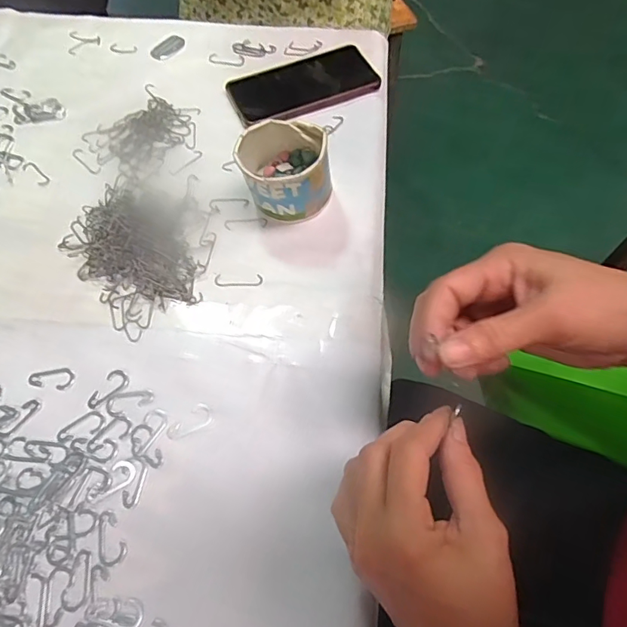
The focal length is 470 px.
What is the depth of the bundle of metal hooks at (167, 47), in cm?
59.7
